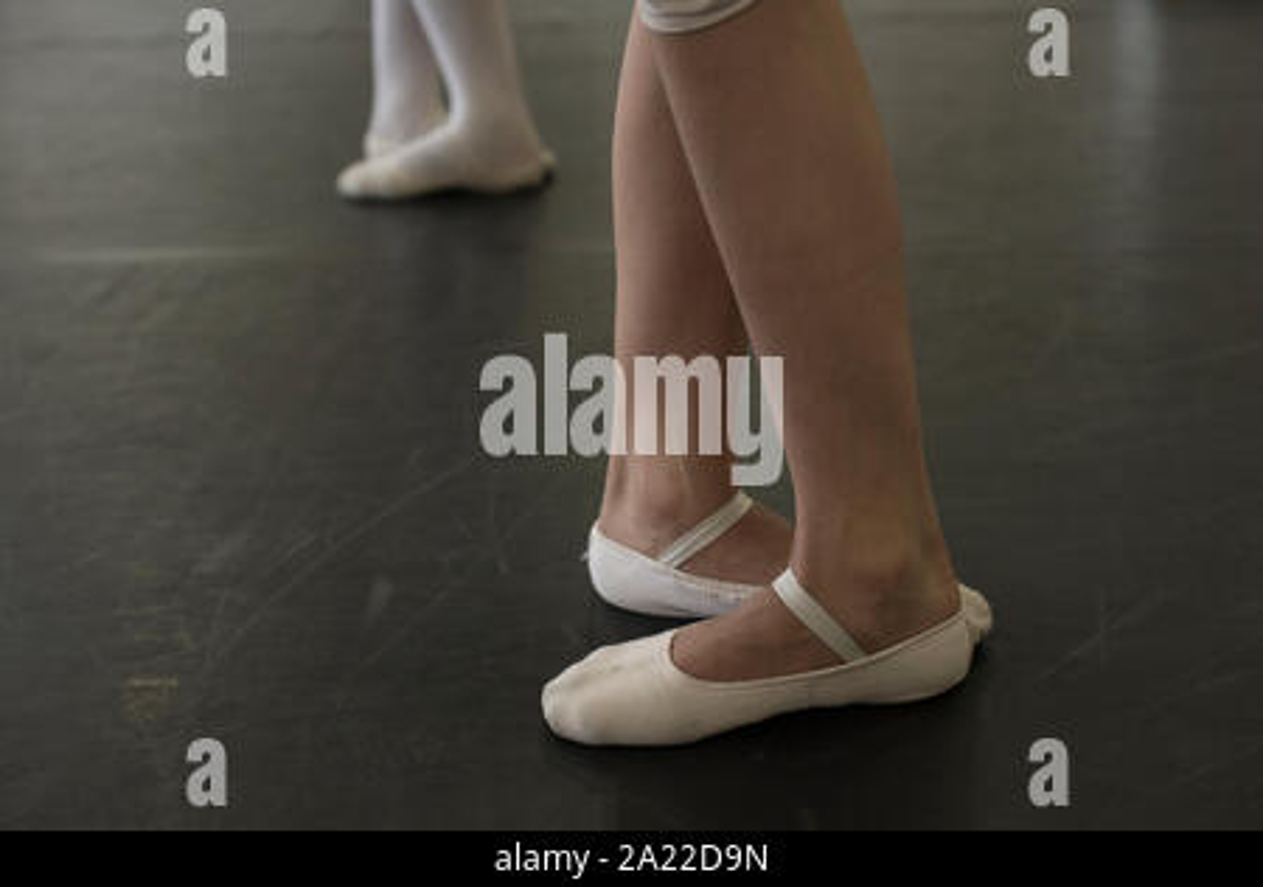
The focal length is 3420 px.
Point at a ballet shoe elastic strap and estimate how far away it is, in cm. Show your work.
Location: (818, 618)
Edges: (778, 579), (857, 661)
Size in the image = √((857 - 778)² + (661 - 579)²) = 114 px
Physical size ≈ 5.5 cm
Depth = focal length · physical size / size in the image = 3420 · 5.5 / 114 = 165.0 cm
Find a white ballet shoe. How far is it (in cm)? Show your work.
Location: (722, 708)
Edges: (548, 714), (986, 630)
Size in the image = √((986 - 548)² + (714 - 630)²) = 446 px
Physical size ≈ 21.6 cm
Depth = focal length · physical size / size in the image = 3420 · 21.6 / 446 = 165.6 cm
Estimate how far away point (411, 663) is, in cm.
173.6
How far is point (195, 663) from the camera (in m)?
1.739
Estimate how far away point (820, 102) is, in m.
1.553
